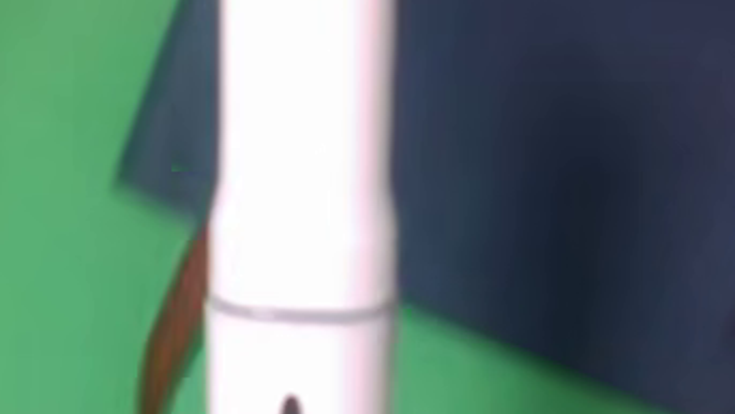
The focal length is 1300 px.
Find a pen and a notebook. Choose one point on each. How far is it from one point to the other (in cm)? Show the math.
Pen: pixel (303, 254), depth: about 10.8 cm
Notebook: pixel (626, 18), depth: about 20.8 cm
Gap across the image: about 6.8 cm
Depth gap = 20.8 - 10.8 = 10.0 cm
Total distance = sqrt(gap across the image^2 + depth gap^2) = sqrt(6.8^2 + 10.0^2) = 12.1 cm
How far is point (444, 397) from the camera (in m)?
0.236
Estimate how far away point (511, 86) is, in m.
0.210
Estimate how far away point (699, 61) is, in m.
0.209
